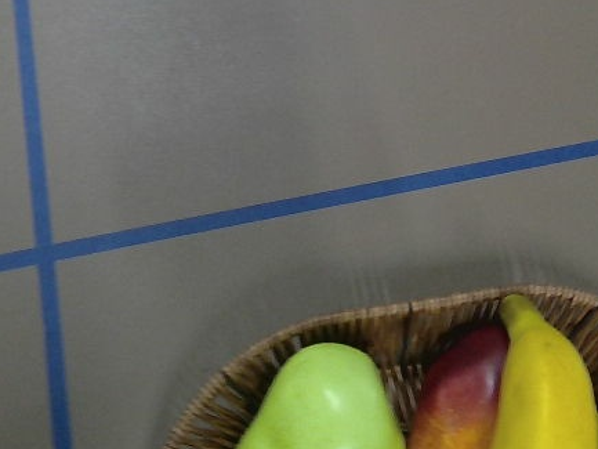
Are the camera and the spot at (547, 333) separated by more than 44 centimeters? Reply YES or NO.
NO
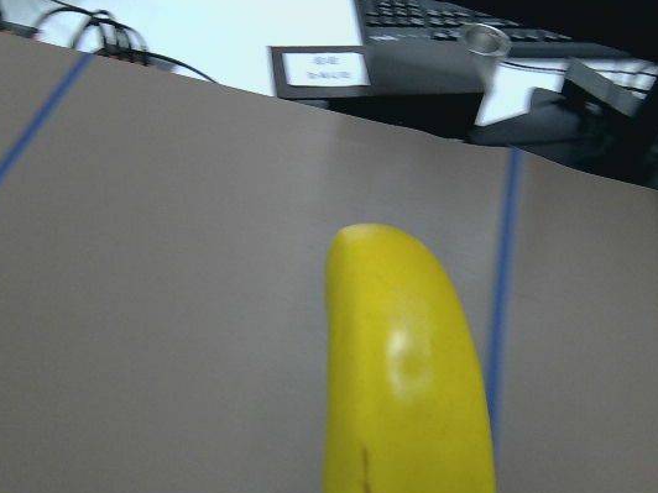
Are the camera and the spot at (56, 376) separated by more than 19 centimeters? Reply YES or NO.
YES
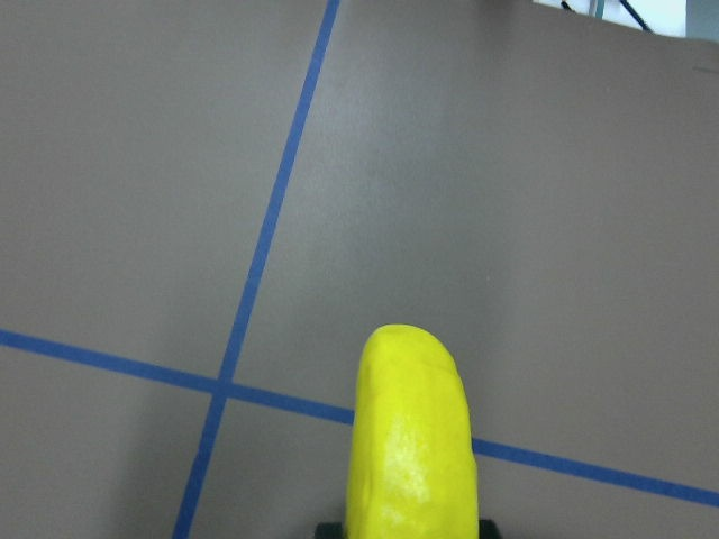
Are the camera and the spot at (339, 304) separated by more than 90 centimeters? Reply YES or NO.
NO
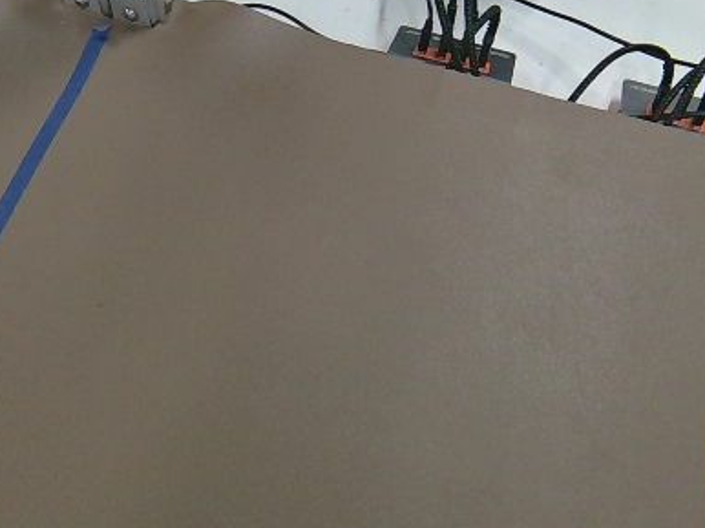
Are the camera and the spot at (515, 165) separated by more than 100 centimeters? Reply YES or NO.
NO
